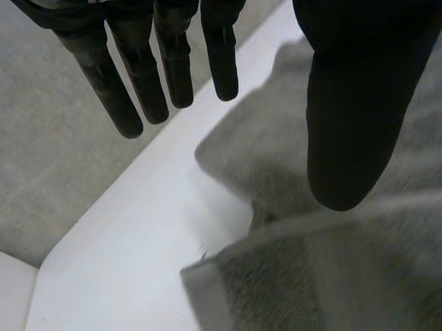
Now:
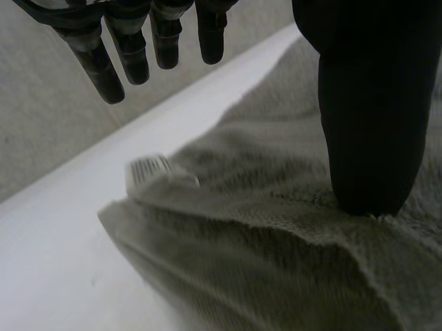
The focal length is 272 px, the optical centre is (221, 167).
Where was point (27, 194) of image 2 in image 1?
[143, 162]
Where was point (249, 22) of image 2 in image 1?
out of view
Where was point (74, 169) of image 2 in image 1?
[180, 132]
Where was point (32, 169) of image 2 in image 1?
[137, 140]
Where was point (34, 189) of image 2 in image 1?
[147, 157]
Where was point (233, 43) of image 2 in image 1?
out of view
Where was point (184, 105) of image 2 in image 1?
[266, 48]
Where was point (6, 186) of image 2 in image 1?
[121, 159]
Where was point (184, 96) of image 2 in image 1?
[259, 39]
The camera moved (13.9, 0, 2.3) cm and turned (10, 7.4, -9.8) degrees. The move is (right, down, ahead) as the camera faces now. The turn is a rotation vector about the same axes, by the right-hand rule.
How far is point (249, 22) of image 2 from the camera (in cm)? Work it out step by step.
In image 1: out of view, so can't triangulate
Estimated depth ≈ 80.2 cm
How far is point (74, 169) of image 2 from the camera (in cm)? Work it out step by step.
In image 1: (180, 132)
Lens distortion: small
Corrected for the turn = (180, 132) rotated by (-10, -7.4, 9.8) degrees = (146, 170)
Disparity in x = 146 - 74 = 72 px
Pixels from centre = 146 - 221 = -75 px
Depth = (focal length * move right - pixels from centre * move ahead) / disparity = (272 * 13.9 - (-75) * 2.3) / 72 = (3780.8 - (-172.5)) / 72 = 3953.3 / 72 = 54.9 cm
